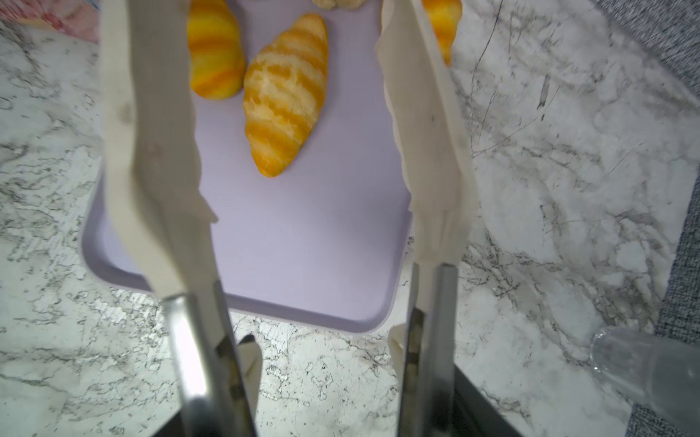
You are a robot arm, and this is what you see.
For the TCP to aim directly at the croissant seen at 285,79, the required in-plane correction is 0.039 metres to the left and 0.087 metres up.
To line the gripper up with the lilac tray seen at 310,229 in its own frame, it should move 0.026 metres to the left and 0.034 metres down.
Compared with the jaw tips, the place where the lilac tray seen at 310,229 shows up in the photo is higher.
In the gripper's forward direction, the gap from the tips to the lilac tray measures 0.141 metres.
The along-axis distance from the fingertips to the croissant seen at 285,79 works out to 0.153 metres.
